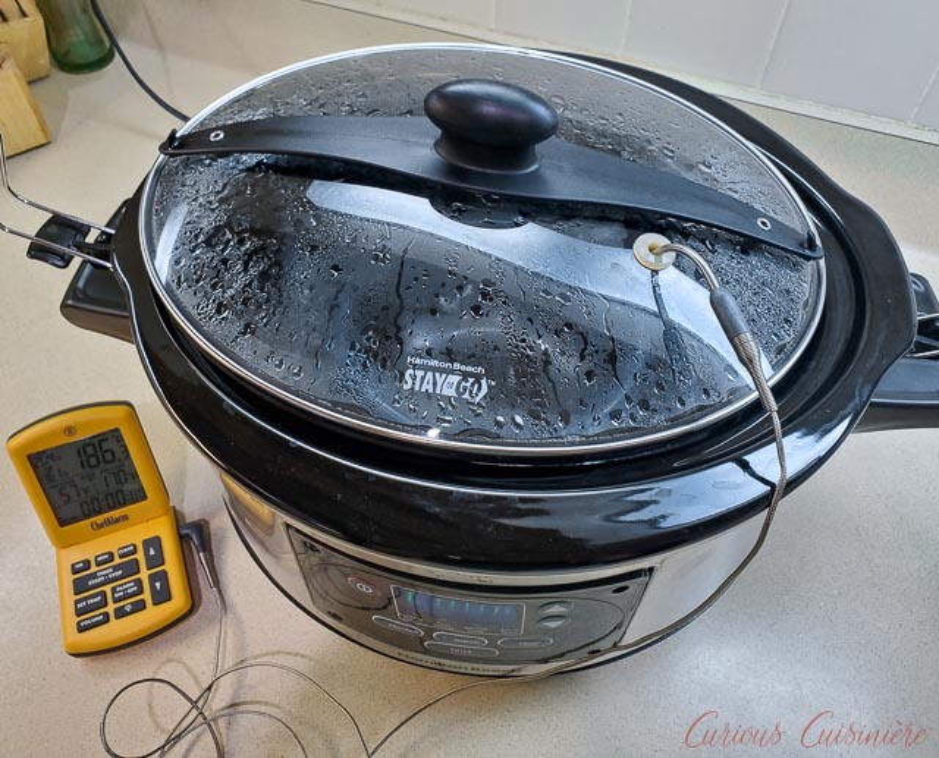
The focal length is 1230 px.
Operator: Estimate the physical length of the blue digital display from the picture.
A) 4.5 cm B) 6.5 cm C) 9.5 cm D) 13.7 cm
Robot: B) 6.5 cm
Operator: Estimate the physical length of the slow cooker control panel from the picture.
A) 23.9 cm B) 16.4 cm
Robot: B) 16.4 cm
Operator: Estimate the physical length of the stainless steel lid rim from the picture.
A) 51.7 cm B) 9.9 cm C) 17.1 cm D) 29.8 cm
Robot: D) 29.8 cm
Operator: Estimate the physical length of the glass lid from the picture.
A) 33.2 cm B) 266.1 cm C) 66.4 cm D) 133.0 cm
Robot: A) 33.2 cm
